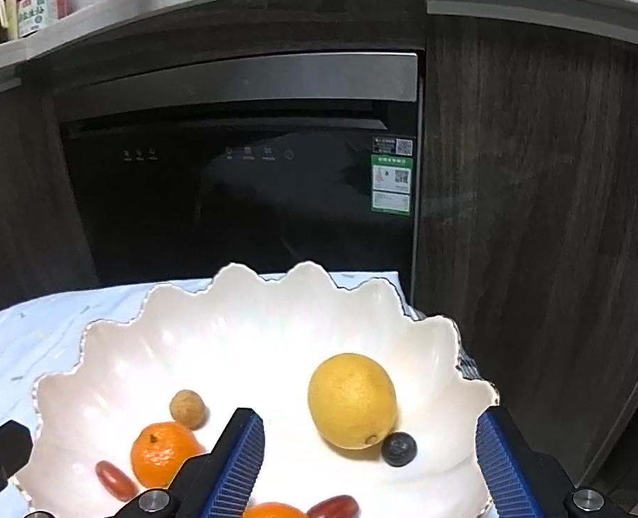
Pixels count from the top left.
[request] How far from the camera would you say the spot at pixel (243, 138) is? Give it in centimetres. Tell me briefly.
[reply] The distance between the lens and the spot at pixel (243, 138) is 49.8 cm.
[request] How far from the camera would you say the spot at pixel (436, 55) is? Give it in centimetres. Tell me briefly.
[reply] The distance between the lens and the spot at pixel (436, 55) is 37.0 cm.
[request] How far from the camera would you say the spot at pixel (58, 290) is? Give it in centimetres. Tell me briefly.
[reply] The distance between the lens and the spot at pixel (58, 290) is 71.4 cm.
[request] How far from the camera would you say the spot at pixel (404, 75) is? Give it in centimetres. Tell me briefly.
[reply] The distance between the lens and the spot at pixel (404, 75) is 38.9 cm.
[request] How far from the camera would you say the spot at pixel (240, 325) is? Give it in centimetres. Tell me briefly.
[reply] The distance between the lens and the spot at pixel (240, 325) is 33.1 cm.
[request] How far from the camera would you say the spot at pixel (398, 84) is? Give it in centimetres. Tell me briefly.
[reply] The distance between the lens and the spot at pixel (398, 84) is 39.7 cm.
